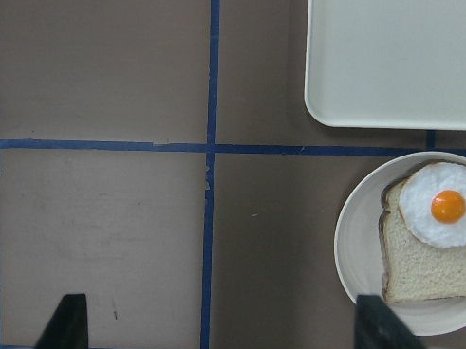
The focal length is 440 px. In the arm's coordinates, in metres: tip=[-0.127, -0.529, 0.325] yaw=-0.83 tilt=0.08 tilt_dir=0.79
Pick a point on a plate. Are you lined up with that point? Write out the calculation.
Plate: at (352, 247)
Where the gripper would land: (199, 190)
Gap right in the picture ≈ 0.166 m
Gap up in the picture ≈ -0.065 m
Picture right, in the arm's axes = (cos(yaw), sin(yaw)) = (cos(-0.83), sin(-0.83)) = (0.675, -0.738)
Picture up, in the arm's axes = (-sin(yaw), cos(yaw)) = (0.738, 0.675)
Move = gap right * picture right + gap up * picture up = 0.166 * (0.675, -0.738) + (-0.065) * (0.738, 0.675) = (0.064, -0.166) m
Goal = tip + move = (-0.127, -0.529) + (0.064, -0.166) = (-0.063, -0.695) m
Length of the move = sqrt(0.064^2 + (-0.166)^2) = 0.178 m
Lined up (within 0.02 m)? 0.178 >= 0.02, so no
